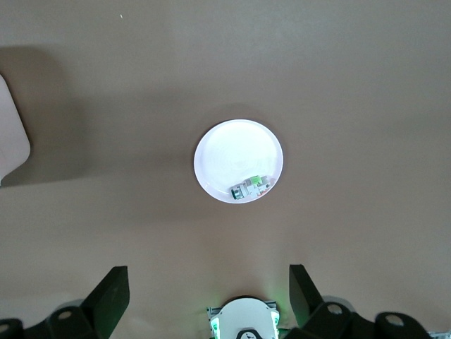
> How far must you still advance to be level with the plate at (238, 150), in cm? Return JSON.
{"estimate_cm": 41.1}
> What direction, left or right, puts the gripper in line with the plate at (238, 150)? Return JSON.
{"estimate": "right"}
